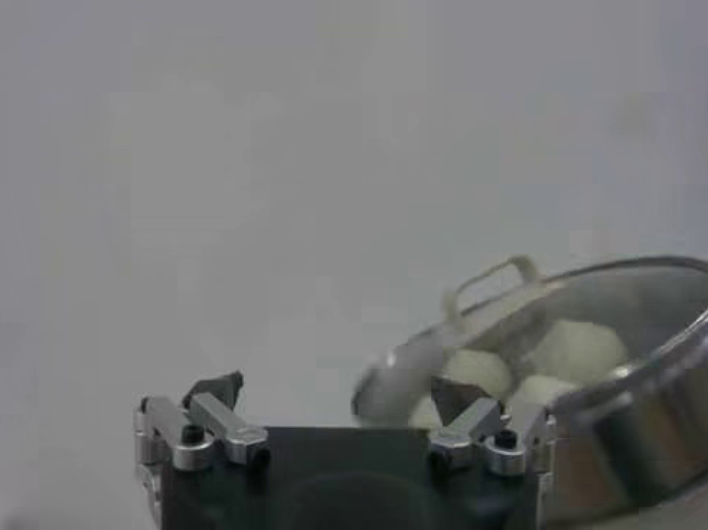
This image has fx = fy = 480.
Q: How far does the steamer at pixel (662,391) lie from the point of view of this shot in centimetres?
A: Roughly 28.0 cm.
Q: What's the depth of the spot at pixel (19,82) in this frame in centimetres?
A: I'd say 64.2 cm.
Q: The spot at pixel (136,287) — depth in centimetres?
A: Close to 66.3 cm.
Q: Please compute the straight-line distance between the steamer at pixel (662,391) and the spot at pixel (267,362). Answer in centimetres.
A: roughly 52.0 cm
